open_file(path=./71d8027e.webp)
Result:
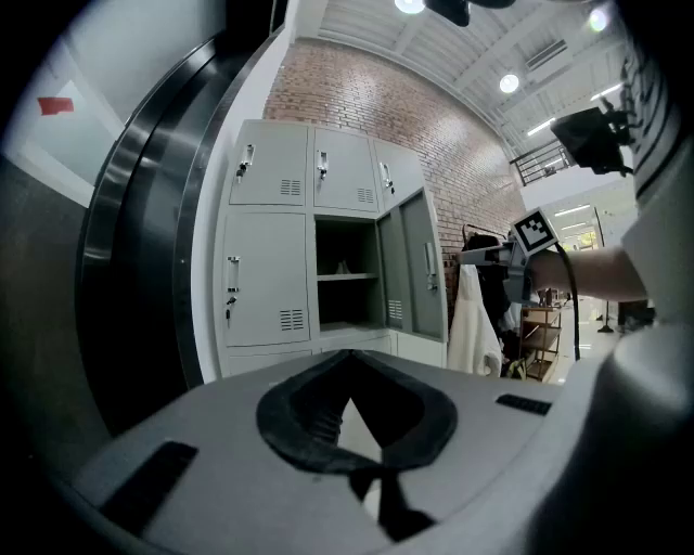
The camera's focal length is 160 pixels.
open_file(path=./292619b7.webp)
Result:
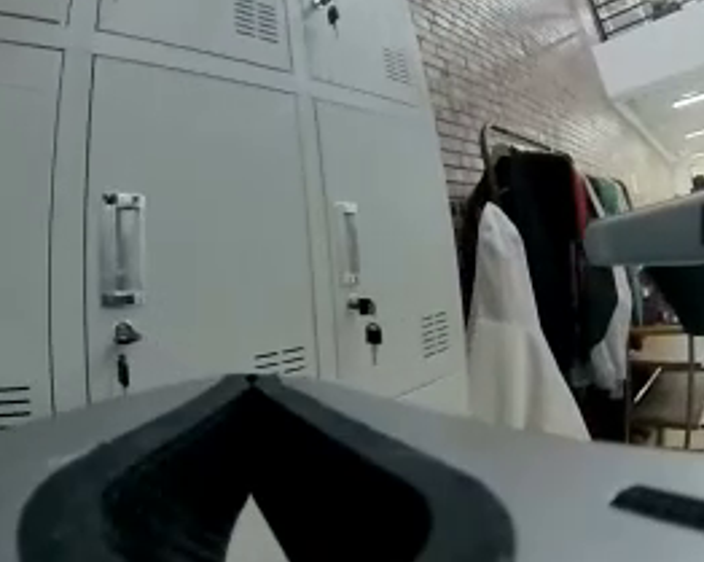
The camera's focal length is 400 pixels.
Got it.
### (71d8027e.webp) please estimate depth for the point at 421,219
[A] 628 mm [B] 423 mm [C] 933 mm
[B] 423 mm

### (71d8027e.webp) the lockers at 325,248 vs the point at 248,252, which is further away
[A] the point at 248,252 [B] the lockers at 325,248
[B] the lockers at 325,248

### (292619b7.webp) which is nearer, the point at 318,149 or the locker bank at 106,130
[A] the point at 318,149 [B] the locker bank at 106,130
[B] the locker bank at 106,130

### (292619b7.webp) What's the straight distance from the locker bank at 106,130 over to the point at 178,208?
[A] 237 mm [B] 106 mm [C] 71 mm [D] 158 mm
[B] 106 mm

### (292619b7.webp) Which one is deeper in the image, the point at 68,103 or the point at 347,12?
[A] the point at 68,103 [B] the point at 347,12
[B] the point at 347,12

